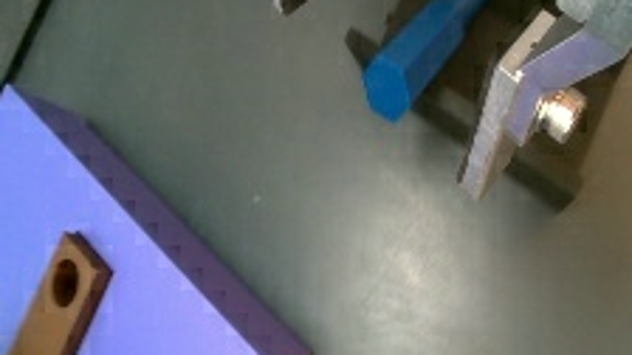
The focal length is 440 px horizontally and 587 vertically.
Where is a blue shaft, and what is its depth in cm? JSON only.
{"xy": [399, 74], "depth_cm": 17.3}
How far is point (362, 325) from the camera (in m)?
0.248
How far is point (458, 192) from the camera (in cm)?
24.4
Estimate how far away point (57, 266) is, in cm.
23.4
